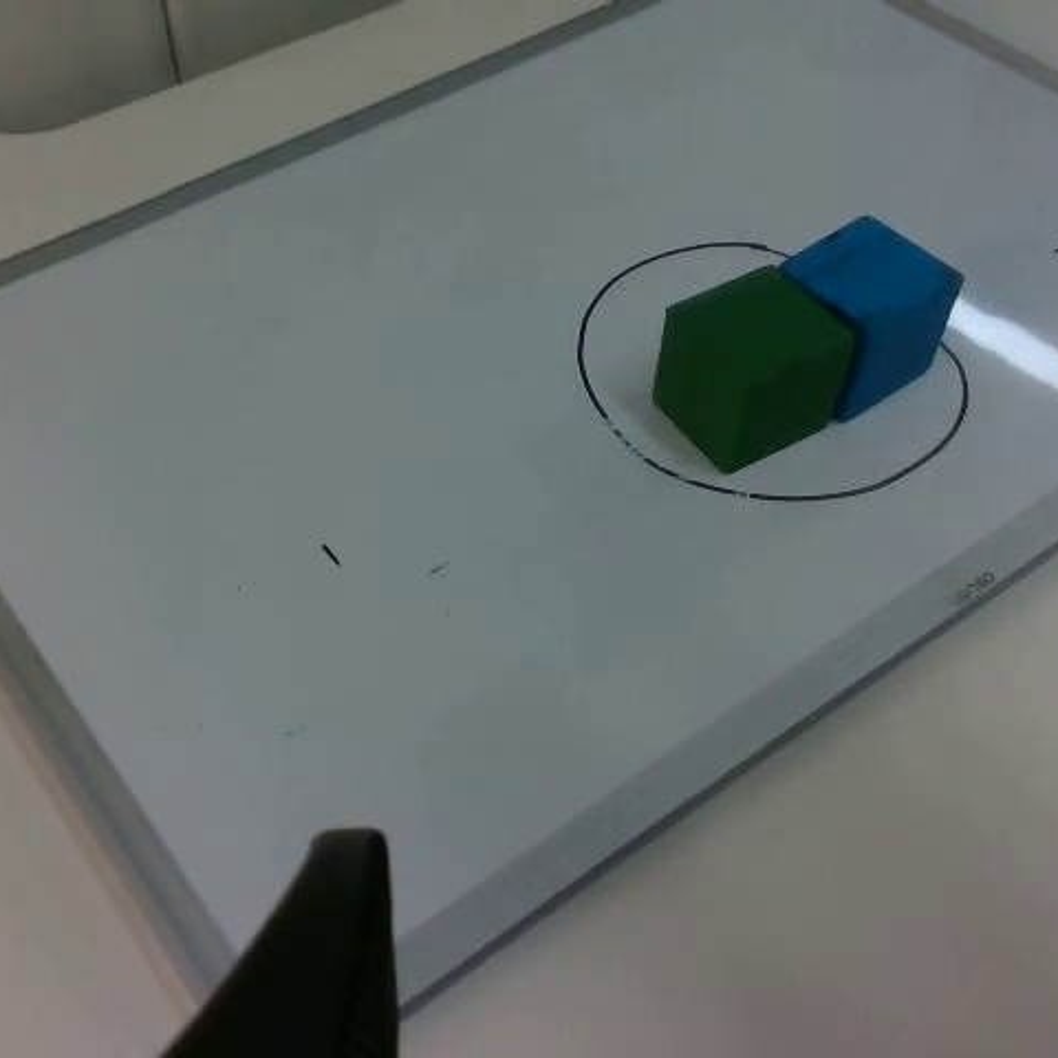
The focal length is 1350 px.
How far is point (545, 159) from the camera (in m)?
0.665
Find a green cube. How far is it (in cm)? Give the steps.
Location: (754, 353)
Edge pixels: (664, 409), (839, 321)
Size in pixels = sqrt((839 - 664)^2 + (409 - 321)^2) = 196 px
Actual size: about 7.2 cm
Depth = focal length * actual size / size in pixels = 1350 * 7.2 / 196 = 49.6 cm
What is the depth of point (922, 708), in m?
0.454
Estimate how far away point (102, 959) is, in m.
0.405
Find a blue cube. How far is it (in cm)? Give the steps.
Location: (871, 276)
Edge pixels: (834, 235), (917, 378)
Size in pixels = sqrt((917 - 834)^2 + (378 - 235)^2) = 165 px
Actual size: about 6.7 cm
Depth = focal length * actual size / size in pixels = 1350 * 6.7 / 165 = 54.8 cm
